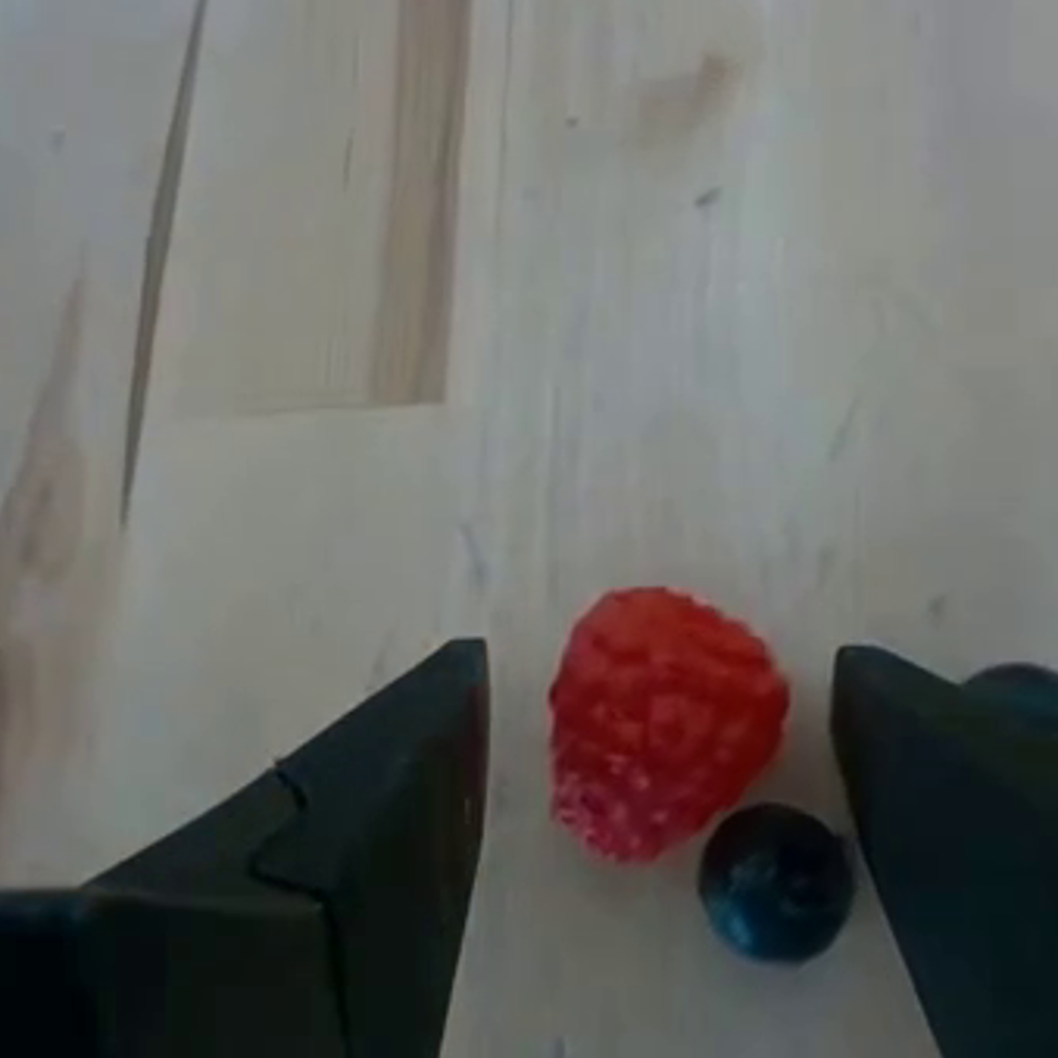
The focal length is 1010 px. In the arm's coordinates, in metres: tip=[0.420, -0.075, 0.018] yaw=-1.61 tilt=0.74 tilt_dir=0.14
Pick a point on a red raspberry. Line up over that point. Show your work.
Red raspberry: pixel (666, 716)
Going straight down, the gripper lands at: (667, 686)
Error right in the image ≈ 0.001 m
Error up in the image ≈ -0.006 m
Image right, in the arm's axes = (cos(yaw), sin(yaw)) = (cos(-1.61), sin(-1.61)) = (-0.039, -0.999)
Image up, in the arm's axes = (-sin(yaw), cos(yaw)) = (0.999, -0.039)
Move = error right × image right + error up × image up = 0.001 × (-0.039, -0.999) + (-0.006) × (0.999, -0.039) = (-0.006, -0.001) m
Goal = tip + move = (0.420, -0.075) + (-0.006, -0.001) = (0.414, -0.076) m
Length of the move = √((-0.006)² + (-0.001)²) = 0.006 m
Lined up before moving (within 0.02 m)? 0.006 < 0.02, so yes
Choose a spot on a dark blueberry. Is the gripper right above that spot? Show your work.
Dark blueberry: pixel (772, 881)
Going straight down, the gripper lands at: (667, 686)
Error right in the image ≈ 0.010 m
Error up in the image ≈ -0.021 m
Image right, in the arm's axes = (cos(yaw), sin(yaw)) = (cos(-1.61), sin(-1.61)) = (-0.039, -0.999)
Image up, in the arm's axes = (-sin(yaw), cos(yaw)) = (0.999, -0.039)
Move = error right × image right + error up × image up = 0.010 × (-0.039, -0.999) + (-0.021) × (0.999, -0.039) = (-0.021, -0.009) m
Goal = tip + move = (0.420, -0.075) + (-0.021, -0.009) = (0.399, -0.084) m
Length of the move = √((-0.021)² + (-0.009)²) = 0.023 m
Lined up (within 0.02 m)? 0.023 ≥ 0.02, so no
